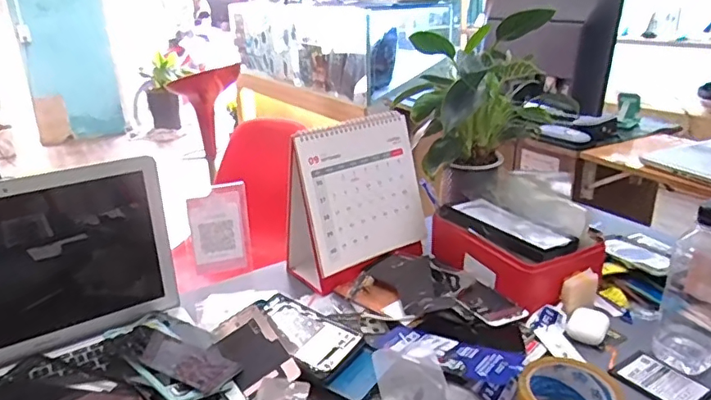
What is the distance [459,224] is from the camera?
0.777 metres

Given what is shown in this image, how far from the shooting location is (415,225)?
86.0 centimetres

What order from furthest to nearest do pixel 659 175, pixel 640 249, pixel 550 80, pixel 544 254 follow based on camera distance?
pixel 550 80 → pixel 659 175 → pixel 640 249 → pixel 544 254

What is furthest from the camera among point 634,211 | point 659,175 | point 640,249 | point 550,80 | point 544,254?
point 634,211

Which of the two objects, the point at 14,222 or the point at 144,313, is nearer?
the point at 144,313

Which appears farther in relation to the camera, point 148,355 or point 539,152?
point 539,152

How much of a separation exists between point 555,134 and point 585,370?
1.106 metres

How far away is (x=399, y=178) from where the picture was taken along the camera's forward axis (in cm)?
83.4

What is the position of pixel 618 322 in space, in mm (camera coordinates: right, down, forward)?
(339, 158, 691)

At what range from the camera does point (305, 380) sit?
58.7cm

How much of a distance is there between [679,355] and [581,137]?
100.5 cm

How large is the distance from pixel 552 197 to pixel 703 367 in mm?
310

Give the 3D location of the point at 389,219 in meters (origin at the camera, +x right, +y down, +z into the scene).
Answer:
(0.053, 0.030, 0.829)

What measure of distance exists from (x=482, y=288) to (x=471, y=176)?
22.5 centimetres

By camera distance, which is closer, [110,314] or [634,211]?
[110,314]

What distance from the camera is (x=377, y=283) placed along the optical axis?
76.2 centimetres

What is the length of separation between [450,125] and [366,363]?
39.6cm

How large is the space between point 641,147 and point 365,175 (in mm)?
1157

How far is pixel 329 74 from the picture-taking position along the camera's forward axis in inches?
99.77

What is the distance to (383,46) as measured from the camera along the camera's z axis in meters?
2.364

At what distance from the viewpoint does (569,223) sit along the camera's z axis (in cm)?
78.0

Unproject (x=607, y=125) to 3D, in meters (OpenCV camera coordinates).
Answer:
(0.720, -0.214, 1.534)

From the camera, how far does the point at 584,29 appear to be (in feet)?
4.743
